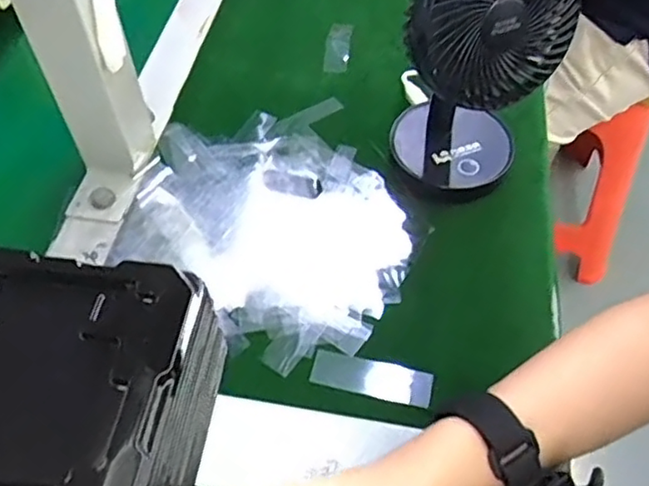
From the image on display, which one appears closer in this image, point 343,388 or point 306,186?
point 343,388

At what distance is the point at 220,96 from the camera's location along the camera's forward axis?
0.533 m

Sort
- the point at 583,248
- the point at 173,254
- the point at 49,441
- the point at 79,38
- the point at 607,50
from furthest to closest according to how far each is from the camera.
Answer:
the point at 583,248 > the point at 607,50 > the point at 173,254 > the point at 79,38 > the point at 49,441

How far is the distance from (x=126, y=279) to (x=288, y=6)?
0.368 m

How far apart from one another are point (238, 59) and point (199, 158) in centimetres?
10.8

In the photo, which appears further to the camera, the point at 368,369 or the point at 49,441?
the point at 368,369

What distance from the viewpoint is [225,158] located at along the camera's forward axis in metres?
0.494

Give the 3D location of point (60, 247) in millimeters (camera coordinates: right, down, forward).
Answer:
(-182, 2, 454)

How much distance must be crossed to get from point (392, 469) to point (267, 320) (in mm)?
141

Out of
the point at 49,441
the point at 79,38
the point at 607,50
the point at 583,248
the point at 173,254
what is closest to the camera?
the point at 49,441

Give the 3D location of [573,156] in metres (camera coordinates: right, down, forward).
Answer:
(0.743, -0.258, 1.879)

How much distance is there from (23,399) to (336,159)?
0.275 metres

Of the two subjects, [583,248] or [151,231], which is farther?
[583,248]

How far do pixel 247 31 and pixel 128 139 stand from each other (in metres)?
0.172

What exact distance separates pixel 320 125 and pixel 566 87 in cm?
59.2

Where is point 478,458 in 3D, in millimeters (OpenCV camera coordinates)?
(73, 101, 305)

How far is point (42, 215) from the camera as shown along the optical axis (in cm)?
69.1

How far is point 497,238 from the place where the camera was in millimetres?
455

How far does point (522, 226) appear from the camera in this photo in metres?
0.455

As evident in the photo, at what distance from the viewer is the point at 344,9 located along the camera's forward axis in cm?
62.3

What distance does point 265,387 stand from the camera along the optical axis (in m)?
0.390

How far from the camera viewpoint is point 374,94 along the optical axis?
1.780ft

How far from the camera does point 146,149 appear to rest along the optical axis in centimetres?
49.2
